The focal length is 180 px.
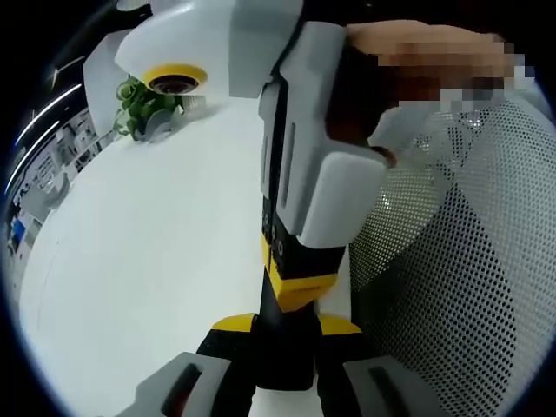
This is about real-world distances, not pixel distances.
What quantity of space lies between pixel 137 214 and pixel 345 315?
281mm

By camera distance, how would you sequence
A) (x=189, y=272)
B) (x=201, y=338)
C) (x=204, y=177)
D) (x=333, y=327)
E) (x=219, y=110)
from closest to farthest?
1. (x=333, y=327)
2. (x=201, y=338)
3. (x=189, y=272)
4. (x=204, y=177)
5. (x=219, y=110)

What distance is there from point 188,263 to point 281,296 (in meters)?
0.112

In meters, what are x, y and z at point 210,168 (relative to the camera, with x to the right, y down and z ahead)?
(-0.116, -0.078, 0.255)

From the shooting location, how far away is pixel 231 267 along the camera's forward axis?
0.151 metres

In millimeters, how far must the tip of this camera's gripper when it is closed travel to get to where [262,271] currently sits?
31

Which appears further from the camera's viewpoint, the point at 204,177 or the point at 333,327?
the point at 204,177

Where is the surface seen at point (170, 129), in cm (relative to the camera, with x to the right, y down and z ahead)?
(-35.6, -27.9, 42.9)

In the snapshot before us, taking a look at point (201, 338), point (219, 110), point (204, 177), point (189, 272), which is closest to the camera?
point (201, 338)

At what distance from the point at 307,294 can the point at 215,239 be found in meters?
0.118

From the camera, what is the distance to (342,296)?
135mm

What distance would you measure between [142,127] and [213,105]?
0.295m

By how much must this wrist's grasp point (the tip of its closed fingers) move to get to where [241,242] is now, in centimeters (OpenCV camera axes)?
(-3.9, -2.9, 4.4)

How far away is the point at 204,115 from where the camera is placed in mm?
473

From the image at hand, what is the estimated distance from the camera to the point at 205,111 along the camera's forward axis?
509 millimetres

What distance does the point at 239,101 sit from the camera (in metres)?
0.574

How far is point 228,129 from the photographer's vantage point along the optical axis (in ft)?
1.190

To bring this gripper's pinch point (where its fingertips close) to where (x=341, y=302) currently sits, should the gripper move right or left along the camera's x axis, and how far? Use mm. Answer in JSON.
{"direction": "right", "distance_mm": 46}

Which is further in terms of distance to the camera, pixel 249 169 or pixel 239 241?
pixel 249 169

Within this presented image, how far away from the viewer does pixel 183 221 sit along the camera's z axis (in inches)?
7.39

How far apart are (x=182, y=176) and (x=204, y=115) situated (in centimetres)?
37.0

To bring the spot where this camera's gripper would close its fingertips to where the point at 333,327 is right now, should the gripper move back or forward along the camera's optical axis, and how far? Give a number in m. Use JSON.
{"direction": "back", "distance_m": 0.039}

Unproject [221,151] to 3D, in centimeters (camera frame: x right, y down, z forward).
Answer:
(-11.3, -12.0, 29.1)

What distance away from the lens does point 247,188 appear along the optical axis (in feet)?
0.724

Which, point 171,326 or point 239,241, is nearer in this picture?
point 171,326

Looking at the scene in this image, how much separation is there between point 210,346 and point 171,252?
130mm

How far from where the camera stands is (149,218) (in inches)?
7.55
